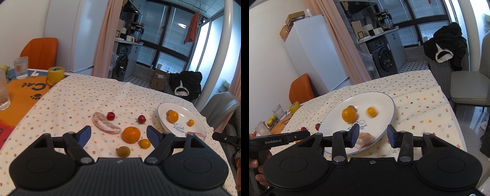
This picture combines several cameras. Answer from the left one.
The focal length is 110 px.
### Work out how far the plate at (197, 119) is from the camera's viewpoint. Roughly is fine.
approx. 37cm

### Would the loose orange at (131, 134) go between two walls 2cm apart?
no

